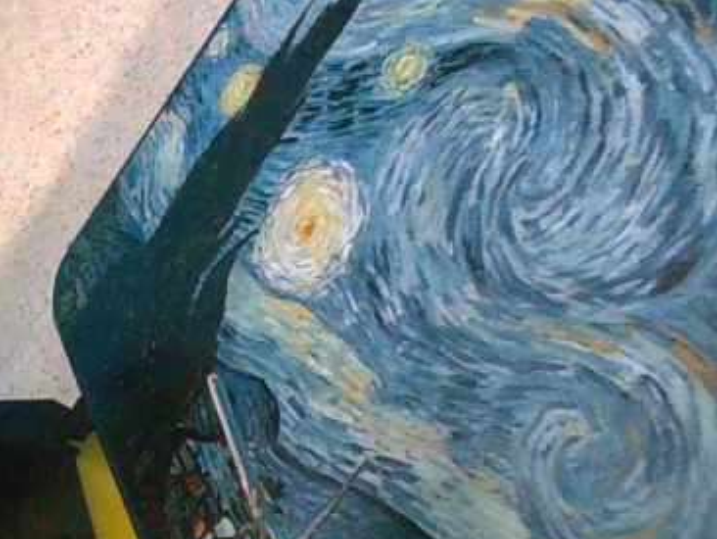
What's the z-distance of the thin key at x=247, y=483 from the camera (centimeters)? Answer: The camera is separated from the thin key at x=247, y=483 by 11 cm.
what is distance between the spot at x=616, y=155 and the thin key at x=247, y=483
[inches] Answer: From the spot at x=616, y=155 to the thin key at x=247, y=483 it is 3 in.
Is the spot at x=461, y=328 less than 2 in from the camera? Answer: no
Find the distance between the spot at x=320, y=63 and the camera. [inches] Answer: The spot at x=320, y=63 has a depth from the camera of 5 in.
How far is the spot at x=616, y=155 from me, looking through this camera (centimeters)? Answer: Relative to the camera, the spot at x=616, y=155 sits at a depth of 10 cm.
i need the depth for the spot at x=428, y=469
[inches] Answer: Seen from the camera, the spot at x=428, y=469 lies at a depth of 4 in.
